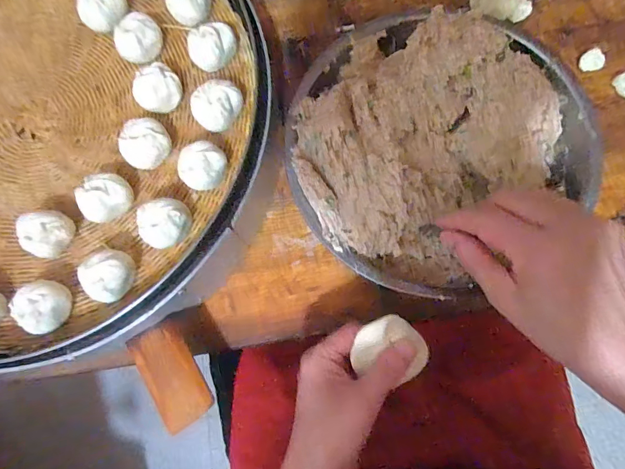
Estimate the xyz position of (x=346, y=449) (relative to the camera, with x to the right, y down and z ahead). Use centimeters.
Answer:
(2.5, 16.0, 30.3)

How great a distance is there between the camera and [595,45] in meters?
0.46

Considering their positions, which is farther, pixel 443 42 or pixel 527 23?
pixel 527 23

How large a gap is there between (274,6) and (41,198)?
1.080 ft

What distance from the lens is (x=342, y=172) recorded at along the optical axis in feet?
1.07

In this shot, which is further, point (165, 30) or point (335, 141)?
point (165, 30)

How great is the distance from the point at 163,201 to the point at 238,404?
0.992 feet

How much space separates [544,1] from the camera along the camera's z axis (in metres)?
0.48

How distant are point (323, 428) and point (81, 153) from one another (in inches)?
12.74

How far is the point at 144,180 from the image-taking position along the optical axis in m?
0.37

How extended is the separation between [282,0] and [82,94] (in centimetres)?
25.0

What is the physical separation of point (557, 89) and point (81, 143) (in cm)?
43.3

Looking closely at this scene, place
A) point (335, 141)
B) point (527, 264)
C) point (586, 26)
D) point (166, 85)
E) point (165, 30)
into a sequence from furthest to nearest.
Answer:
1. point (586, 26)
2. point (165, 30)
3. point (166, 85)
4. point (335, 141)
5. point (527, 264)

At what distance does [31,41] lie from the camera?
410mm

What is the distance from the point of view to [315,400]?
1.032 ft

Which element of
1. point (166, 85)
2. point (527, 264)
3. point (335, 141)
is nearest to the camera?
point (527, 264)

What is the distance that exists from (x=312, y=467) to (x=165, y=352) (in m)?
0.15

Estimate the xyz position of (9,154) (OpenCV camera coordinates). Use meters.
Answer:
(-0.285, -0.075, 0.380)

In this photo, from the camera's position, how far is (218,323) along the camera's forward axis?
406 millimetres

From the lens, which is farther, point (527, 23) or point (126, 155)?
point (527, 23)

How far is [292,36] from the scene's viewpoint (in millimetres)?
476

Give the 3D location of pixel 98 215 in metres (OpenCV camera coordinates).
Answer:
(-0.181, -0.016, 0.344)

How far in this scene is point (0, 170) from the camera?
378 mm
